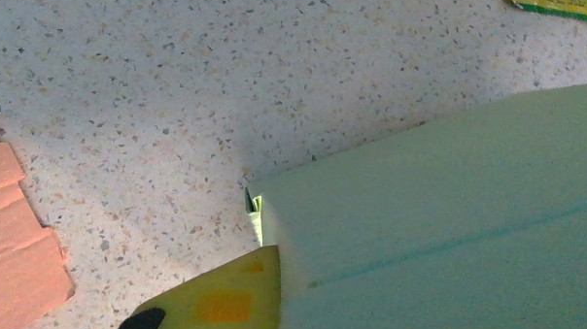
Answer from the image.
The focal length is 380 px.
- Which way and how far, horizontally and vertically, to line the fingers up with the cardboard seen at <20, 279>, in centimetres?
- That's 11.9 cm to the left and 6.3 cm down.
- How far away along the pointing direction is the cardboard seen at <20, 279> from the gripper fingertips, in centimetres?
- 5.1 cm along the approach axis.
